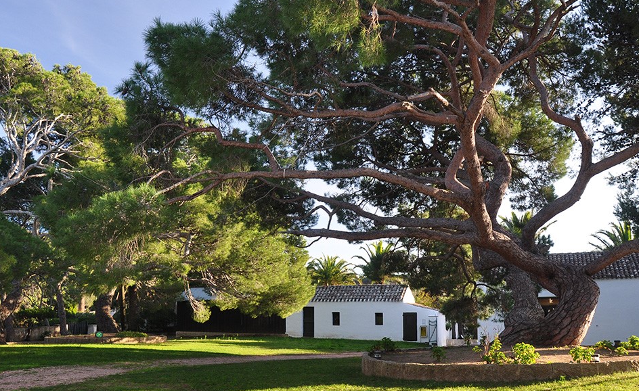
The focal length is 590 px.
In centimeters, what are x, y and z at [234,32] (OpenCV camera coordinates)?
(-141, -269, 979)

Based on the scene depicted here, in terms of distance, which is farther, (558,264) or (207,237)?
(207,237)

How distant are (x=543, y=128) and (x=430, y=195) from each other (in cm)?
602

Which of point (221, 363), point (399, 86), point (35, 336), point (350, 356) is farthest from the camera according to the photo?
point (35, 336)

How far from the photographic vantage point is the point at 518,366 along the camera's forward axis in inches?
357

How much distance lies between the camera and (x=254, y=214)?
13535 mm

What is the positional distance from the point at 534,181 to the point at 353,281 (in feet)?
88.2

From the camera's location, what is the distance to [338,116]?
8923mm

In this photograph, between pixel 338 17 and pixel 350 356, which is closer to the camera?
pixel 338 17

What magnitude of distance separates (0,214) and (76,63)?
11530 mm

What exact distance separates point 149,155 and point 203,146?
1068 millimetres

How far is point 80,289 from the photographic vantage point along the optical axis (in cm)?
1855

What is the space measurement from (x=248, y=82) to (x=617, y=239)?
103 feet

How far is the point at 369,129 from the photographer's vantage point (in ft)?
34.8

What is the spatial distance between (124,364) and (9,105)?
1468 centimetres

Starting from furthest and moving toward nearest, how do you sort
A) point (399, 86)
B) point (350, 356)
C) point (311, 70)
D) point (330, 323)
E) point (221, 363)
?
point (330, 323)
point (350, 356)
point (221, 363)
point (399, 86)
point (311, 70)

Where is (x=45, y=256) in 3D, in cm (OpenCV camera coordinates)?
(-718, 160, 1565)

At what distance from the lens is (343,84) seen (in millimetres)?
9731

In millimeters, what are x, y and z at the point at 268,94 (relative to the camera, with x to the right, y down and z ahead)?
(-873, -1731, 10121)

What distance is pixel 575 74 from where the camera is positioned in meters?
12.3

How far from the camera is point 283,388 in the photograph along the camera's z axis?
940 cm

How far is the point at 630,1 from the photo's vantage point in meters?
10.6
